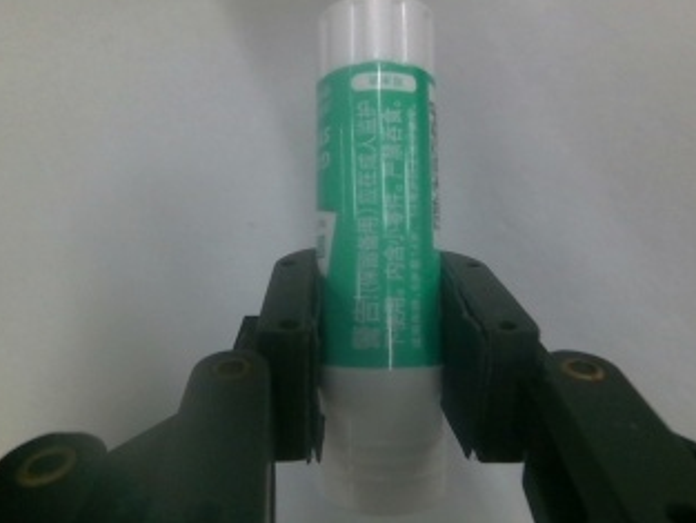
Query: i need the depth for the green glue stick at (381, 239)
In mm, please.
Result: 77
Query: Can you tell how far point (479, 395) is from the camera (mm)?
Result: 68
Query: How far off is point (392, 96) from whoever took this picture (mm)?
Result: 78
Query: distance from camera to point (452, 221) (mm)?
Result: 147
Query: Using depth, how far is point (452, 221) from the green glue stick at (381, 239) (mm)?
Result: 75
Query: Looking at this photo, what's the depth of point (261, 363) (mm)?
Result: 64
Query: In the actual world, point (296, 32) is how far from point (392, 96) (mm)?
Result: 103
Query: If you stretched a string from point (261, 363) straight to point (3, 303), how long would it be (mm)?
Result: 139
